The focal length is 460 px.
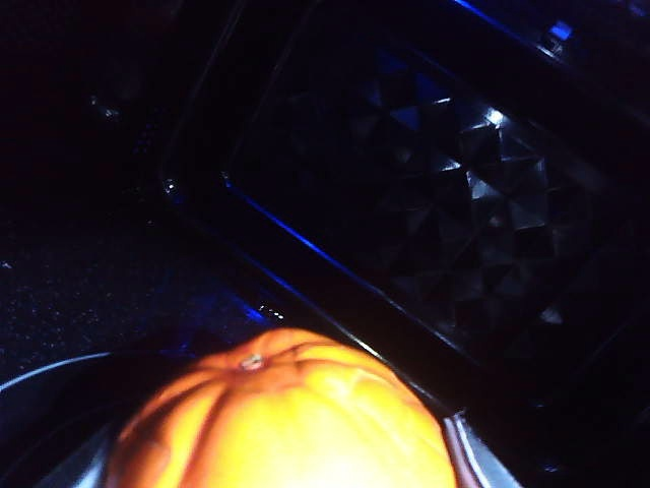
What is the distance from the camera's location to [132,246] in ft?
0.75

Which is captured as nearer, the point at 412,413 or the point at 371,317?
the point at 412,413

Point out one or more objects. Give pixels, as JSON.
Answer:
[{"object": "orange", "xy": [285, 416]}]

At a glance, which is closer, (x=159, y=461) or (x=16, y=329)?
(x=159, y=461)

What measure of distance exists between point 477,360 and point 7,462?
0.724ft

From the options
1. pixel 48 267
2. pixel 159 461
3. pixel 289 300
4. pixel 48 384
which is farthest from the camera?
pixel 289 300

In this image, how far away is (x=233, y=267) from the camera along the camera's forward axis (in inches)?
9.99

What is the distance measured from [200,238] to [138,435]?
0.18 meters

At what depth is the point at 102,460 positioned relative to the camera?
0.08 meters

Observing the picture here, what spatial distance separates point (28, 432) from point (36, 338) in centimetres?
3.6

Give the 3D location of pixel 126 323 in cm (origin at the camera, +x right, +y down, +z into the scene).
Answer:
(-8.3, 3.3, 18.8)

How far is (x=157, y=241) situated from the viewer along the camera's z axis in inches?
9.51

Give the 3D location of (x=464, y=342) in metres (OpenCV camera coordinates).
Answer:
(0.076, 0.057, 0.264)

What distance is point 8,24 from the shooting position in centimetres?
17.0

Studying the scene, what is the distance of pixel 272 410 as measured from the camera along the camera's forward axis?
80 millimetres

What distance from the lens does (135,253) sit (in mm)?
224

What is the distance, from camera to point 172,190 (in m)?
0.27
